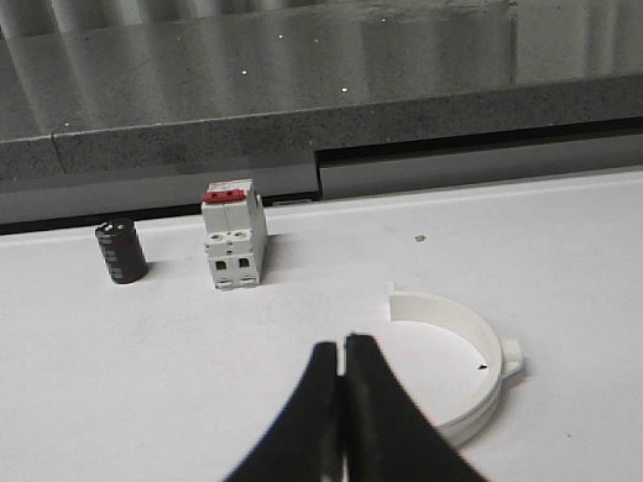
estimated depth of the spot at (19, 203):
59.4 centimetres
estimated depth of the spot at (156, 10):
109.1 centimetres
estimated depth of the spot at (611, 135):
55.7 centimetres
